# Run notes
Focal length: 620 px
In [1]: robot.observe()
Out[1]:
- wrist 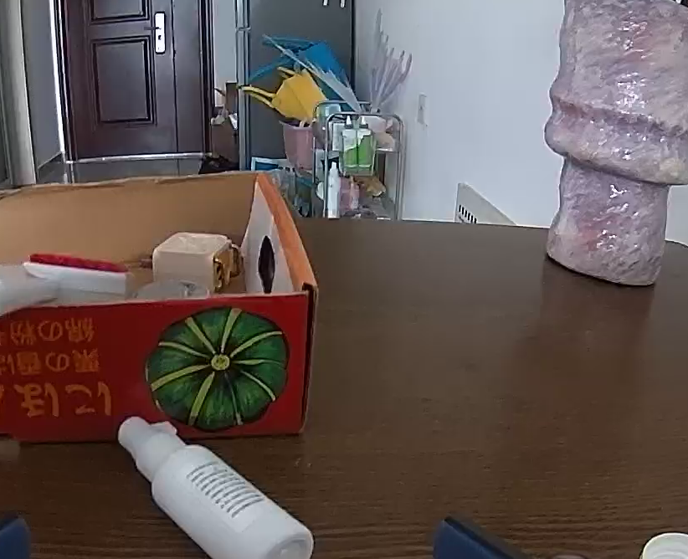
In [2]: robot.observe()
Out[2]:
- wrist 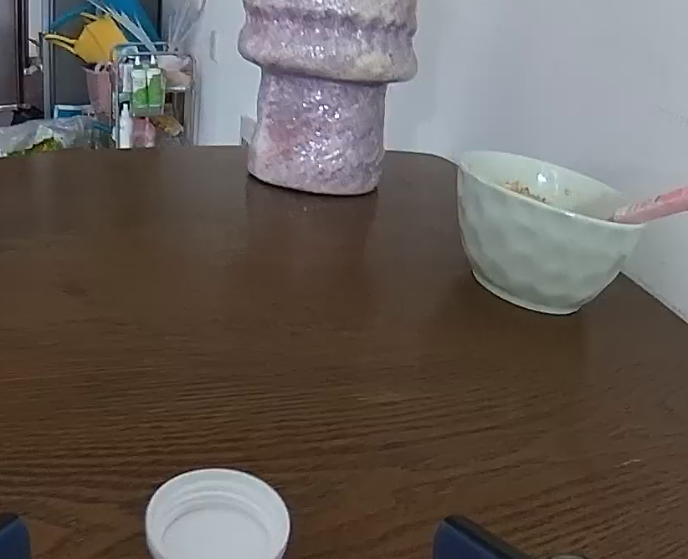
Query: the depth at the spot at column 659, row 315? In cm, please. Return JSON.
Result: {"result_cm": 38.9}
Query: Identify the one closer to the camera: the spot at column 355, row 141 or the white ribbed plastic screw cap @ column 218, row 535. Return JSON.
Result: {"result": "white ribbed plastic screw cap @ column 218, row 535"}
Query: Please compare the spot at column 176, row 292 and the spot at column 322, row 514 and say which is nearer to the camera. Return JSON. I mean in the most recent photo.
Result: {"result": "spot at column 322, row 514"}
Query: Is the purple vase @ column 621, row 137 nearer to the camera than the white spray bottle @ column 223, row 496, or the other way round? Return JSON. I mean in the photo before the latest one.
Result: {"result": "white spray bottle"}
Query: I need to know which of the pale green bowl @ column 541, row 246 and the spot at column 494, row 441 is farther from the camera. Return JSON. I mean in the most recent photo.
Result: {"result": "pale green bowl @ column 541, row 246"}
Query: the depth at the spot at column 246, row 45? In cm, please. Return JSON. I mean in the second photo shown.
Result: {"result_cm": 45.3}
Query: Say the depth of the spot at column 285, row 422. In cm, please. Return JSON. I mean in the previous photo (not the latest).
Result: {"result_cm": 26.9}
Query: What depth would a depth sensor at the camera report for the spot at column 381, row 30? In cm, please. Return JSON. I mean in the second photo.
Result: {"result_cm": 42.3}
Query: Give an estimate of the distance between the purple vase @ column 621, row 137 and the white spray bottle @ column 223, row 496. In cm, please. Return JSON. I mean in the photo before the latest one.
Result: {"result_cm": 40.7}
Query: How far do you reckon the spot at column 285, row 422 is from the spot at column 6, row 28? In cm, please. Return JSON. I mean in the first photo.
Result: {"result_cm": 409.6}
